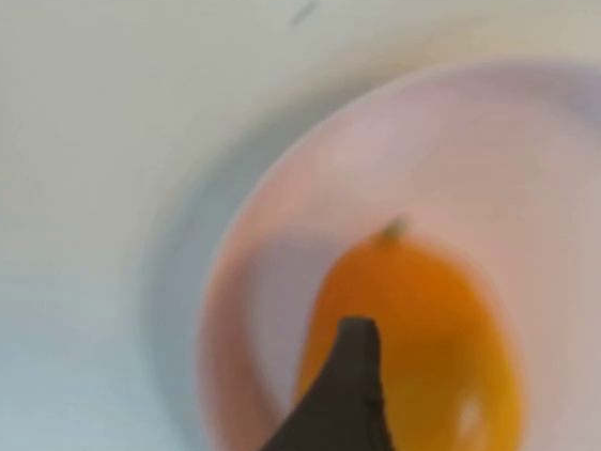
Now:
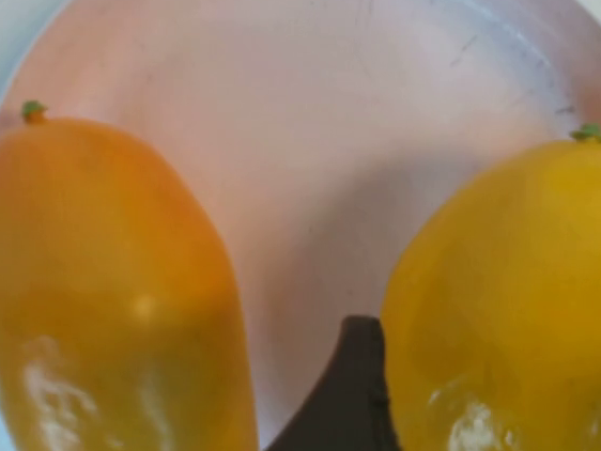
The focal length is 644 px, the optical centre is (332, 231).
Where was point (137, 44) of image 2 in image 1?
[306, 177]
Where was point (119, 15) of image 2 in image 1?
[295, 159]
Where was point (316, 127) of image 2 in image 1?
[461, 221]
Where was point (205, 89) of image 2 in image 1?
[364, 203]
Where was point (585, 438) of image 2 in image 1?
out of view
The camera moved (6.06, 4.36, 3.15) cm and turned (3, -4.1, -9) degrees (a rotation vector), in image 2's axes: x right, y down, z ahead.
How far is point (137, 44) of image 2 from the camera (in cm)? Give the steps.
In image 1: (306, 177)
Lens distortion: small
Without the rotation = (306, 177) rotated by (-3, 4.1, 9) degrees = (358, 211)
Disparity in x = 358 - 137 = 221 px
Pixels from centre = 358 - 332 = 26 px
Depth = (focal length * move right - pixels from centre * move ahead) / disparity = (644 * 6.06 - 26 * 3.15) / 221 = (3902.64 - 81.9) / 221 = 3820.74 / 221 = 17.3 cm
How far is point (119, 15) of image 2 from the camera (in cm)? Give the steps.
In image 1: (295, 159)
Lens distortion: small
Without the rotation = (295, 159) rotated by (-3, 4.1, 9) degrees = (350, 192)
Disparity in x = 350 - 119 = 231 px
Pixels from centre = 350 - 332 = 18 px
Depth = (focal length * move right - pixels from centre * move ahead) / disparity = (644 * 6.06 - 18 * 3.15) / 231 = (3902.64 - 56.7) / 231 = 3845.94 / 231 = 16.6 cm
